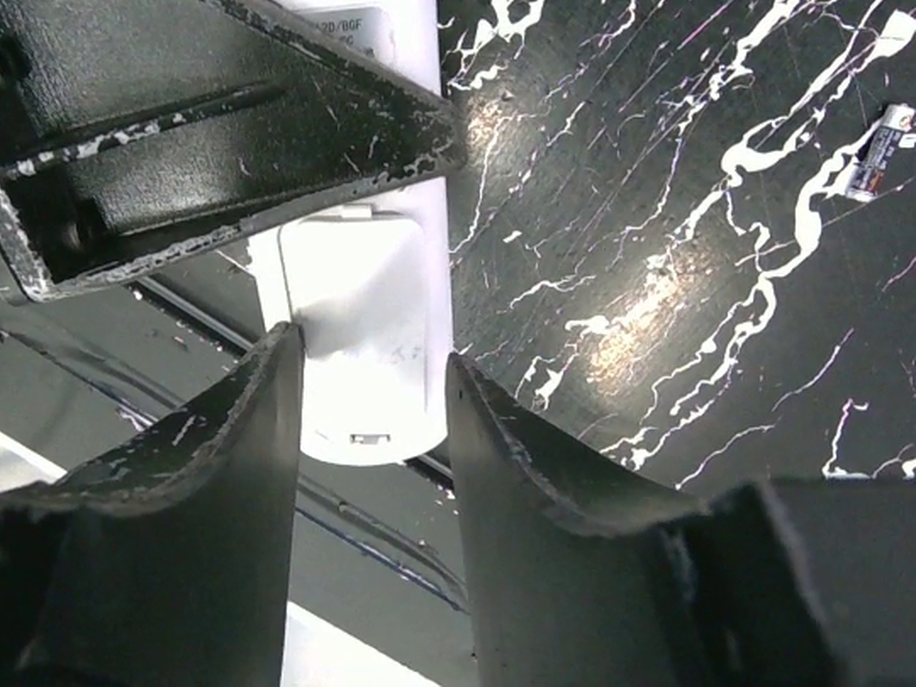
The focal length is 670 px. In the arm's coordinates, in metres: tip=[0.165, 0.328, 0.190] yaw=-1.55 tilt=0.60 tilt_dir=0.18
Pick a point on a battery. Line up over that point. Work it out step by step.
Battery: at (891, 136)
Spot straight below the gripper: (373, 369)
Offset right in the picture: about 0.206 m
Offset up in the picture: about 0.044 m
Picture right, in the arm's axes = (cos(yaw), sin(yaw)) = (cos(-1.55), sin(-1.55)) = (0.021, -1.000)
Picture up, in the arm's axes = (-sin(yaw), cos(yaw)) = (1.000, 0.021)
Move = offset right * picture right + offset up * picture up = 0.206 * (0.021, -1.000) + 0.044 * (1.000, 0.021) = (0.048, -0.205) m
Goal = tip + move = (0.165, 0.328) + (0.048, -0.205) = (0.213, 0.123) m
Length of the move = sqrt(0.048^2 + (-0.205)^2) = 0.211 m
Lined up before moving (within 0.02 m)? 0.211 >= 0.02, so no
